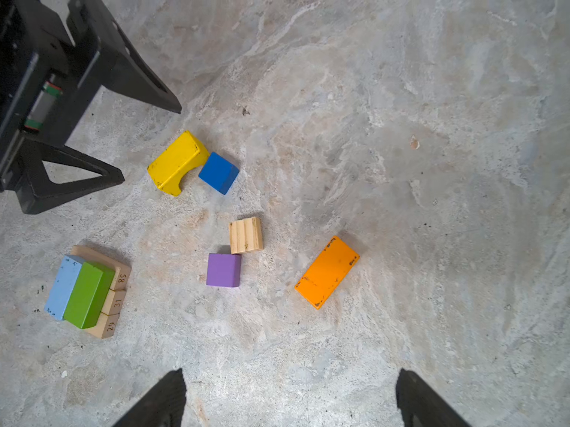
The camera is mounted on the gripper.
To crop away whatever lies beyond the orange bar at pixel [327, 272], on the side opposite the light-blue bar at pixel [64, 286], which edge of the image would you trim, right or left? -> Right
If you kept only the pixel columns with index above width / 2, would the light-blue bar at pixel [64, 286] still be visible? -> No
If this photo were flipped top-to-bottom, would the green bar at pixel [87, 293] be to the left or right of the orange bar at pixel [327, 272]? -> Left
